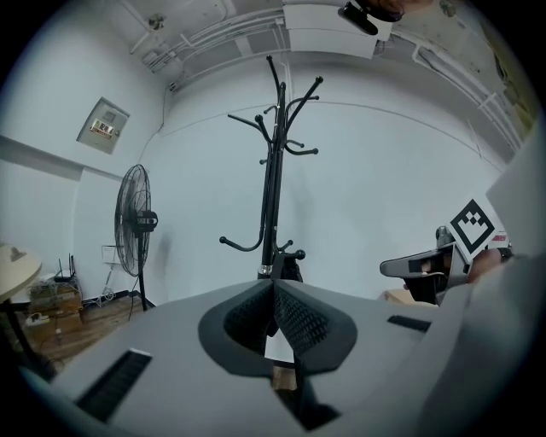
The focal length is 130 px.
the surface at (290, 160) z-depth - 85 centimeters
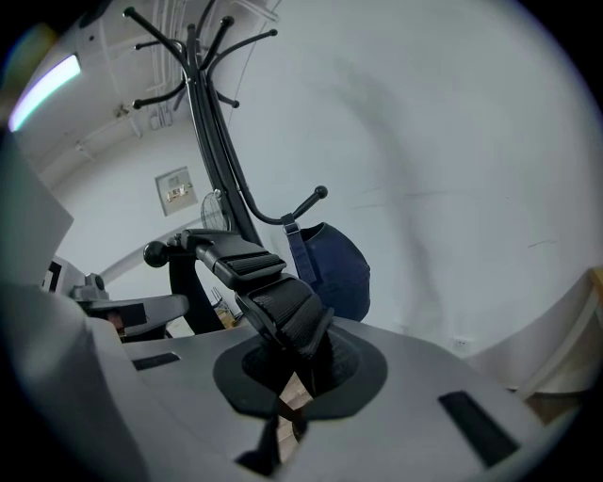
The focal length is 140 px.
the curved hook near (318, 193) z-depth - 21 centimeters
